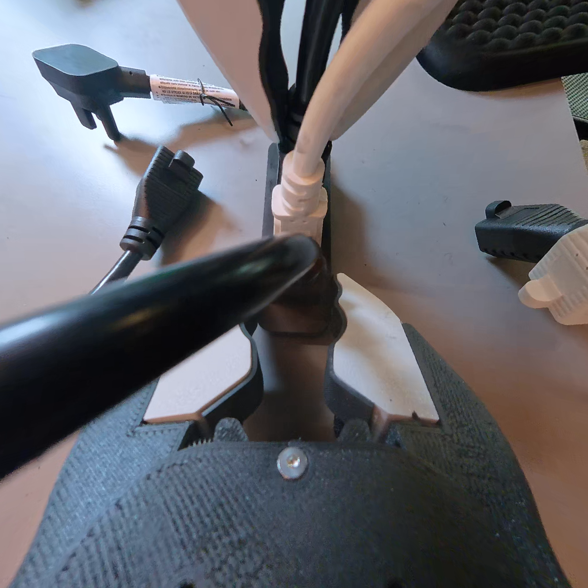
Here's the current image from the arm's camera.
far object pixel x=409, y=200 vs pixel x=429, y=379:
Pixel x=409, y=200
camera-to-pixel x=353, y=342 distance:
8 cm
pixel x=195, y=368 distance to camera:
7 cm
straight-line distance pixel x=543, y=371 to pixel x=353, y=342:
14 cm
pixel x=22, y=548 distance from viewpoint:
12 cm
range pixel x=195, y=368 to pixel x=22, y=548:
14 cm
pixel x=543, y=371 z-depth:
14 cm
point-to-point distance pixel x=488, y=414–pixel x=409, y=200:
15 cm
